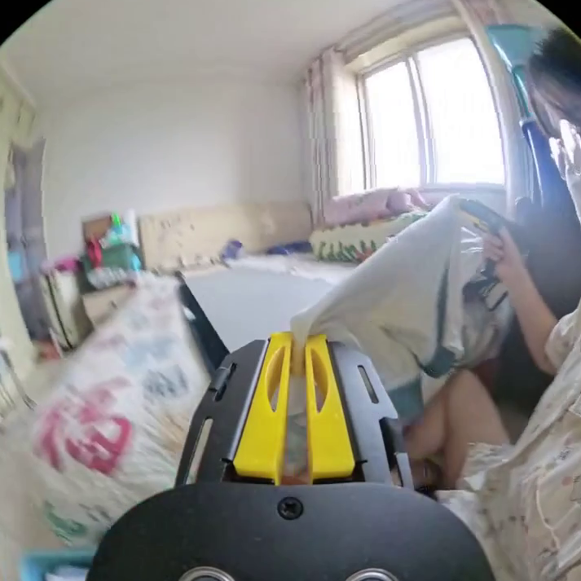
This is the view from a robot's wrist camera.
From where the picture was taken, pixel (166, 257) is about 97.7 inches away.
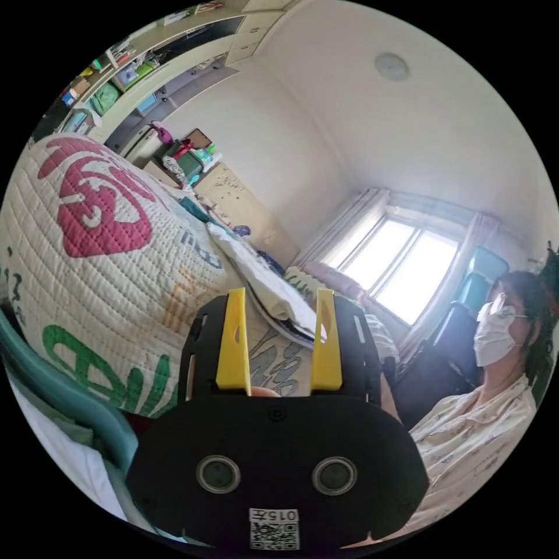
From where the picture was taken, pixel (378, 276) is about 94.2 inches away.
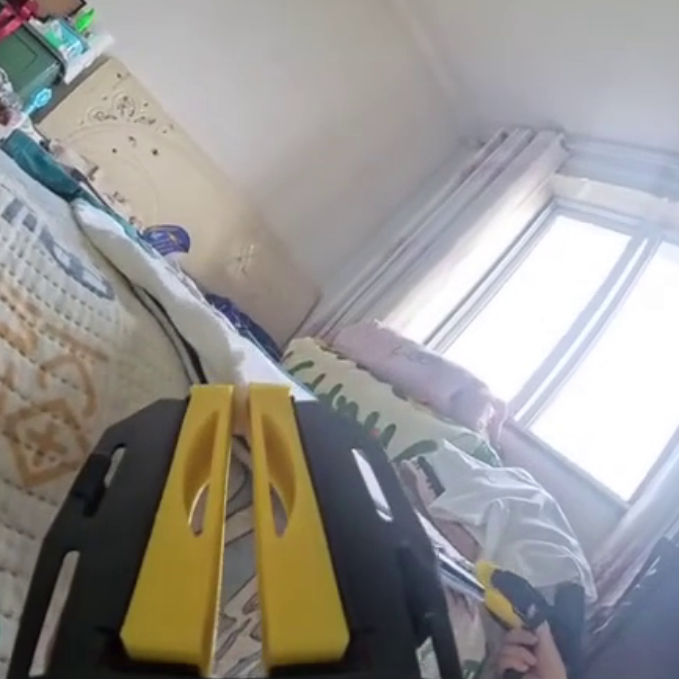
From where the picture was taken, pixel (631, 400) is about 83.9 inches away.
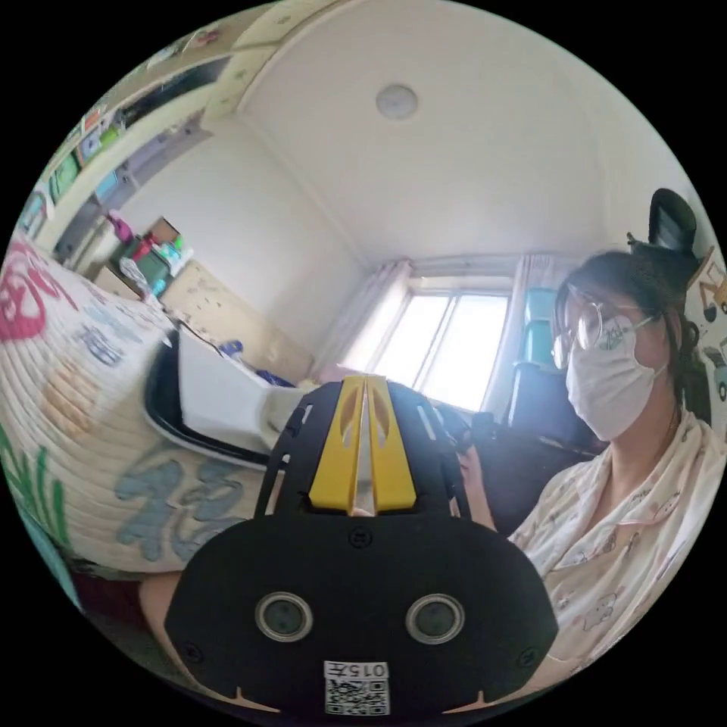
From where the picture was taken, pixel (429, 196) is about 80.9 inches away.
